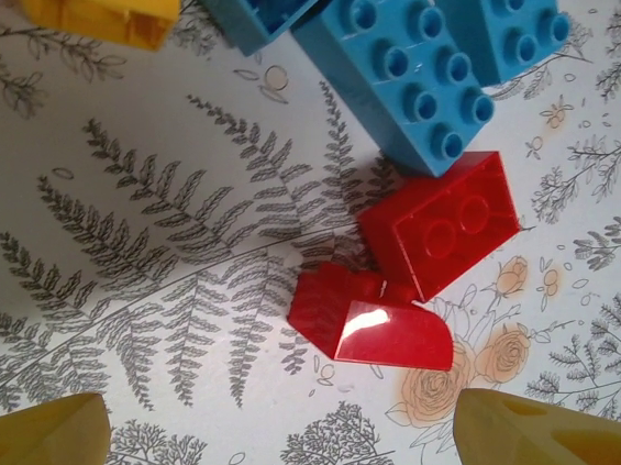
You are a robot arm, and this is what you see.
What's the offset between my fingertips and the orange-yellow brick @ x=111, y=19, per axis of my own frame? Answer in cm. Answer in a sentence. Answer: The hand-frame displacement from the fingertips to the orange-yellow brick @ x=111, y=19 is 4.1 centimeters to the left, 7.8 centimeters up and 4.8 centimeters forward.
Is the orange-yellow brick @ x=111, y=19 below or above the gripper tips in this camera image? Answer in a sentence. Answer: The orange-yellow brick @ x=111, y=19 appears above the gripper tips in the camera image.
